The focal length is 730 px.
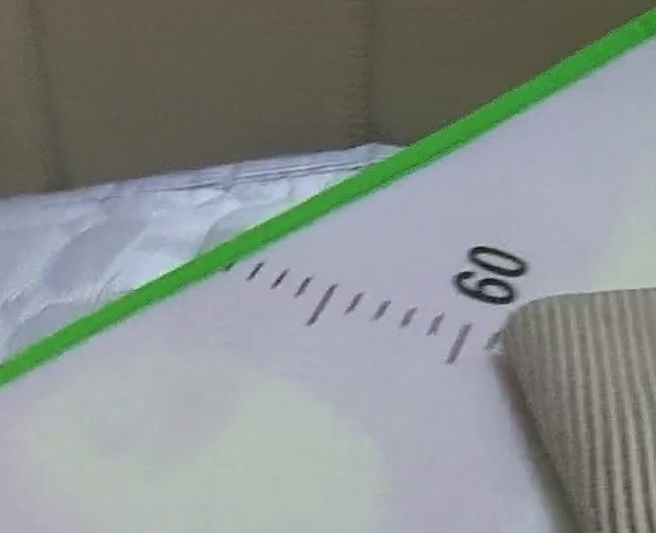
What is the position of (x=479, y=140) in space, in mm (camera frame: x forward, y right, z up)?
(310, 63, 55)

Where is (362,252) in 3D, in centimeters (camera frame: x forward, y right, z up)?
(27.1, 1.2, 0.5)

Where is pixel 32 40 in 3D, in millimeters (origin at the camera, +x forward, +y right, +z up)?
(378, -169, 130)

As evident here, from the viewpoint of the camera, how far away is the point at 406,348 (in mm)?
233

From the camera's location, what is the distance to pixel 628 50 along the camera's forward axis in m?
0.325

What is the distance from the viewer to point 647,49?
325mm

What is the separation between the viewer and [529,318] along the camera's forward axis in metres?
0.209

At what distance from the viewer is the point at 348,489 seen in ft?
0.612

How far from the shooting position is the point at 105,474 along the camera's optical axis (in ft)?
0.635

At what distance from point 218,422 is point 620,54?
0.826 feet

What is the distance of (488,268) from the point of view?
0.263m

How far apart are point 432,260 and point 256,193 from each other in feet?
0.376

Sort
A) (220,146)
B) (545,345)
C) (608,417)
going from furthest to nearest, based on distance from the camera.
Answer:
(220,146) > (545,345) > (608,417)

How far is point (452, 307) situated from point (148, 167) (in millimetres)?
224

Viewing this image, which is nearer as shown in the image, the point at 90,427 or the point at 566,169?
the point at 90,427

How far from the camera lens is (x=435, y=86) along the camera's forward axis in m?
0.370

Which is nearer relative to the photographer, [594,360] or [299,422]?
[594,360]

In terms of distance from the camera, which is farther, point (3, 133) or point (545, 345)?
point (3, 133)

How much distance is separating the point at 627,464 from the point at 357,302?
4.57 inches

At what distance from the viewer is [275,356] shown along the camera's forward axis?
0.761 feet

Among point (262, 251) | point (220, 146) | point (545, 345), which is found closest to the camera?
point (545, 345)

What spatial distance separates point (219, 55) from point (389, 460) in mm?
255

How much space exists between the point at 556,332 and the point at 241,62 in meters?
0.243
